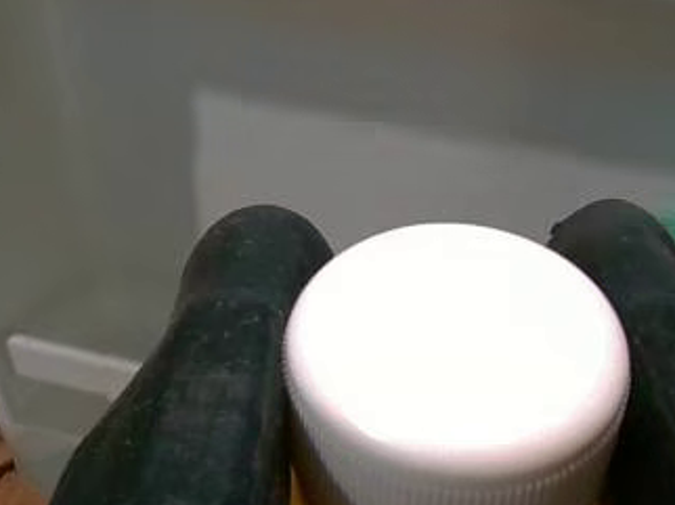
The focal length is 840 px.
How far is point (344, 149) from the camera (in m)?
0.328
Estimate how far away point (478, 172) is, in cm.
30.8
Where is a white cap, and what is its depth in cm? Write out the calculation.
Position in the image: (455, 371)
Opposite edges: (294, 413), (623, 413)
Apparent size = 623 - 294 = 329 px
Actual size ~ 2.5 cm
Depth = focal length * actual size / apparent size = 840 * 2.5 / 329 = 6.4 cm
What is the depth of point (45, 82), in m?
0.349
